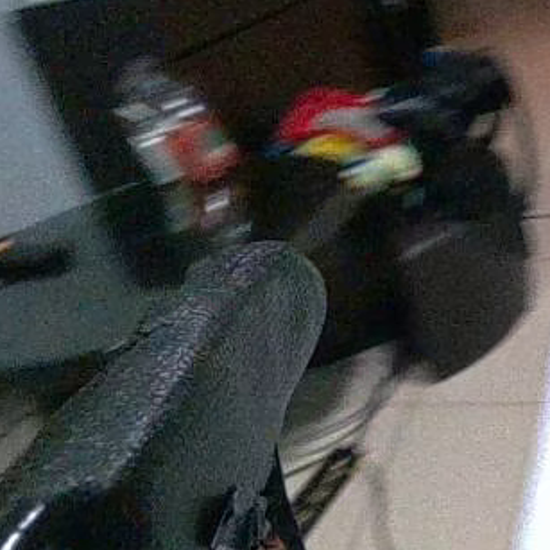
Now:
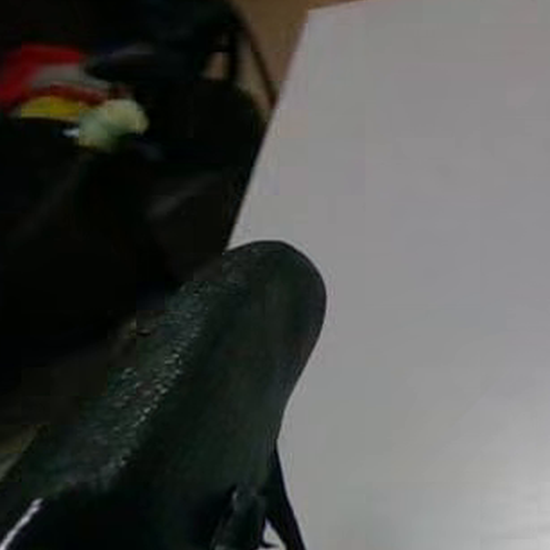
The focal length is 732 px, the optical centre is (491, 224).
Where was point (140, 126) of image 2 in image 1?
[413, 172]
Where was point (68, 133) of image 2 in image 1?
[342, 170]
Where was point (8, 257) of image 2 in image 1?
hidden
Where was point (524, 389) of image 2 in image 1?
out of view
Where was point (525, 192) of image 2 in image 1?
out of view
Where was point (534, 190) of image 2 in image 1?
out of view
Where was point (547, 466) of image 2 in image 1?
out of view
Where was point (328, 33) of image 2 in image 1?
out of view
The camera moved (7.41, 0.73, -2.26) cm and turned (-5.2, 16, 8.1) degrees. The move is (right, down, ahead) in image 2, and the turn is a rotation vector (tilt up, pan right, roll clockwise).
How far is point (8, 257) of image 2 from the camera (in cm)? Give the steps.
In image 1: hidden, so can't triangulate
Depth by eye ≈ 93.3 cm
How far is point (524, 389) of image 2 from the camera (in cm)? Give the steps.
In image 1: out of view, so can't triangulate
Depth by eye ≈ 26.6 cm
